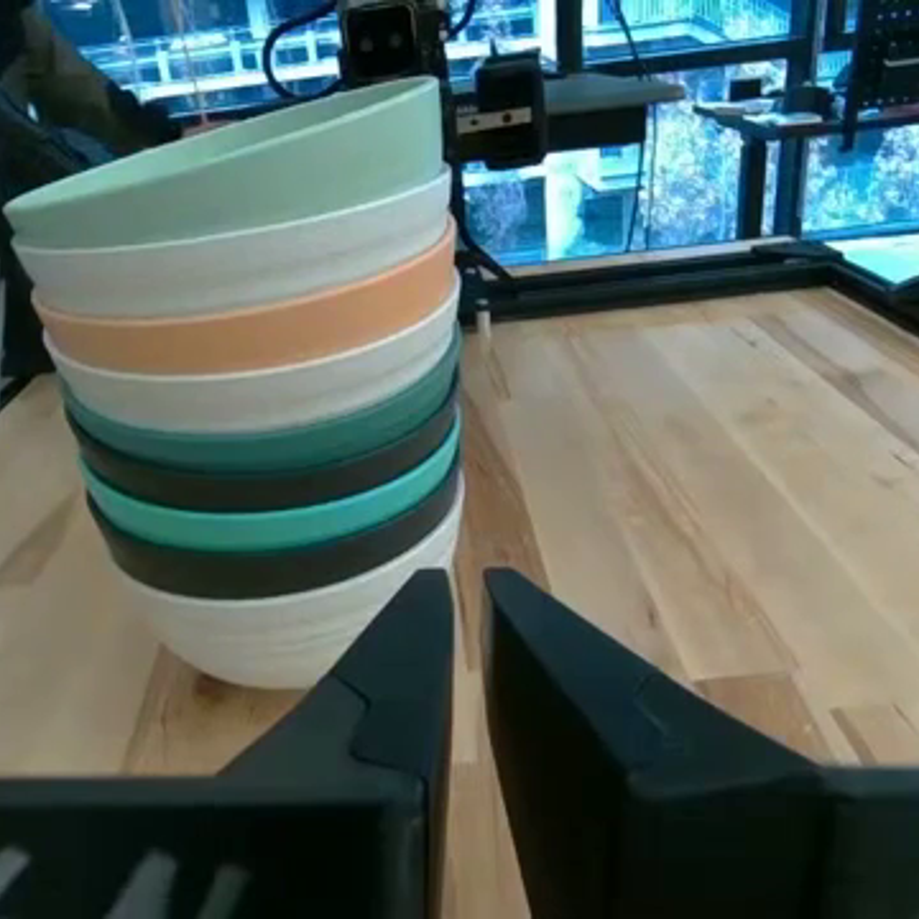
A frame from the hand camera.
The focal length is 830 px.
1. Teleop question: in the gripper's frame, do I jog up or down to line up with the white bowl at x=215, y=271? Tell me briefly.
It's up in the gripper's frame.
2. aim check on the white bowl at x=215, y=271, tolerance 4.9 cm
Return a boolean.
false
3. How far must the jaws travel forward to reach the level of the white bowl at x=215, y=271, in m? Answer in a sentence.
The forward offset of the white bowl at x=215, y=271 from the gripper's fingertips along the approach axis is 0.136 m.
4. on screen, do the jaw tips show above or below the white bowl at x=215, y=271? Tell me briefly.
The jaw tips appear below the white bowl at x=215, y=271 in the image.
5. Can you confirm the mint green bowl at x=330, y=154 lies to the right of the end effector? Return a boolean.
false
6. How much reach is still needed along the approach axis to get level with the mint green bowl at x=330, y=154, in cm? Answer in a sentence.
The axial distance from the jaws to the mint green bowl at x=330, y=154 is 14.3 cm.
